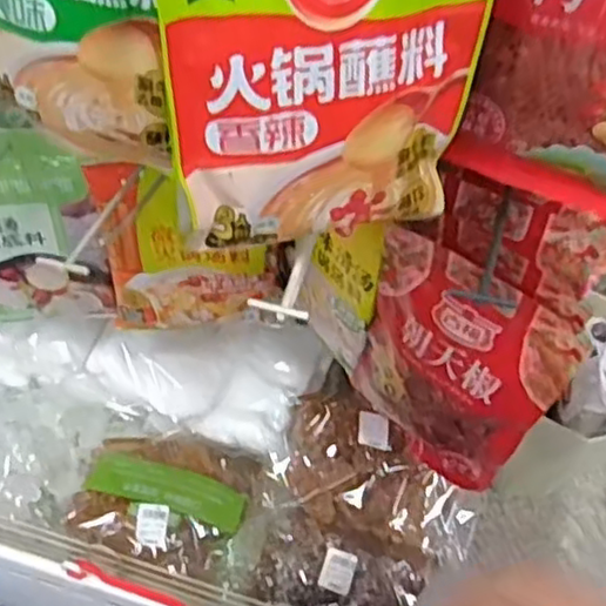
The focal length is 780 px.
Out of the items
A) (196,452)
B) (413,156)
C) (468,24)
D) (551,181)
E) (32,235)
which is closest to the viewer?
(468,24)

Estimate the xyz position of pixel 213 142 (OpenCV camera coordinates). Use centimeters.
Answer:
(-4.5, -8.0, 38.9)

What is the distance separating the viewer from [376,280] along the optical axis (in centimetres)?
64.2

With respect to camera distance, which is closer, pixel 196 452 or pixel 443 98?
pixel 443 98

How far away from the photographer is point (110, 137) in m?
0.474

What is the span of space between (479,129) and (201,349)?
44.5cm

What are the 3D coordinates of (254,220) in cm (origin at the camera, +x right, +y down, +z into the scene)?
(-2.7, -4.4, 41.8)

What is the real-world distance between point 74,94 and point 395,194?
19.8 cm

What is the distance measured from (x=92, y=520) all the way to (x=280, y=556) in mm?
194

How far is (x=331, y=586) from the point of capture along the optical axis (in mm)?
744

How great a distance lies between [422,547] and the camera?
0.789m

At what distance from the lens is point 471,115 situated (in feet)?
1.601

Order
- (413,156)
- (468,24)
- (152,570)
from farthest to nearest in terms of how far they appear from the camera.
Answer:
1. (152,570)
2. (413,156)
3. (468,24)

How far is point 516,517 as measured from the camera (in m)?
1.030

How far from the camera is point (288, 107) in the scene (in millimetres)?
384

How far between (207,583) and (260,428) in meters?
0.164

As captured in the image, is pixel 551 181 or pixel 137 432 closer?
pixel 551 181

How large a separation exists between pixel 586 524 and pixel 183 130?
33.94 inches

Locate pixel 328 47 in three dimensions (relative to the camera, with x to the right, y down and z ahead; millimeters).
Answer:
(11, -120, 373)

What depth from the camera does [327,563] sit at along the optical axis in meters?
0.761

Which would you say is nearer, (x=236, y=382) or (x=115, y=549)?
(x=115, y=549)

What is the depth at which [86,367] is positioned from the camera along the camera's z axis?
32.70 inches
